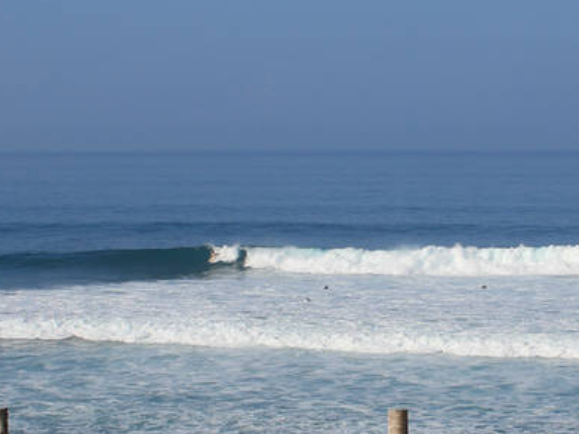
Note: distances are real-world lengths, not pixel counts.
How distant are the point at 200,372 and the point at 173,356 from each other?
1.86 metres

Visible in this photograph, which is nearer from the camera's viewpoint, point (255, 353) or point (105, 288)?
point (255, 353)

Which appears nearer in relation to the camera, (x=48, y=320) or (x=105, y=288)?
(x=48, y=320)

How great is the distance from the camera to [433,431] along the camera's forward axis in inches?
604

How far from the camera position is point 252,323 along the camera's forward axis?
24.9m

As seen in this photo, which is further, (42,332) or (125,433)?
(42,332)

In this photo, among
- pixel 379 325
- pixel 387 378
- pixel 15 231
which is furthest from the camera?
pixel 15 231

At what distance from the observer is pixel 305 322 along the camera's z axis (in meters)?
25.2

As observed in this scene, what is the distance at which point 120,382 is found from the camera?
1947 cm

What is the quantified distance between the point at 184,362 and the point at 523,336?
21.4 feet

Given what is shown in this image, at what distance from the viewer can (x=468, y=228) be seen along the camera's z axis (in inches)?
1950

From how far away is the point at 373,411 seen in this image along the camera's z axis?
16.7 m

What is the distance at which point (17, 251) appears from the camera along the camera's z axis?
139 feet

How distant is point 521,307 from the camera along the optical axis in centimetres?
2731

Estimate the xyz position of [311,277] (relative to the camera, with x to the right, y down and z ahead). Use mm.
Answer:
(706, 1867, 36147)

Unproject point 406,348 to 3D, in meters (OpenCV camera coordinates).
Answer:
(2.21, 2.50, 22.12)

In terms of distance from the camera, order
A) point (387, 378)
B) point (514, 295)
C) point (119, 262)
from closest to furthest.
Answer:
point (387, 378)
point (514, 295)
point (119, 262)

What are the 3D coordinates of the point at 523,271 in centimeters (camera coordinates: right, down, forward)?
(731, 172, 3627)

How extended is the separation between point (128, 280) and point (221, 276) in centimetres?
279

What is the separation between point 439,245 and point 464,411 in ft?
86.9

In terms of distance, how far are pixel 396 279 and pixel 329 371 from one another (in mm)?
14647

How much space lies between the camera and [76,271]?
38238 mm

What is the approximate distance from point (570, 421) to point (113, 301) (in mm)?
16249
